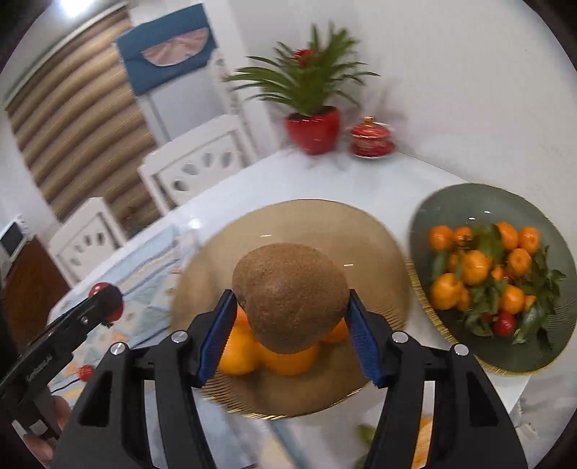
hey, quick one: which side does the dark green gold-rimmed dish at 463,204 need to scoot toward to be centred horizontally in the picture? left
To bring the kiwi to the dark green gold-rimmed dish at 463,204, is the motion to the right or to the left in the image? right
If the fingers spread to 32 mm, is the kiwi too wide for them? Yes
For a robot that picked up the dark green gold-rimmed dish at 463,204, which way would it carry it to reach the red-potted plant, left or right in the frame? left
If the robot picked up the dark green gold-rimmed dish at 463,204, which way would it have to carry it in the image to reach the red-potted plant, down or up? up
When the kiwi is moved to the red-potted plant, is the motion up or down in the image? up
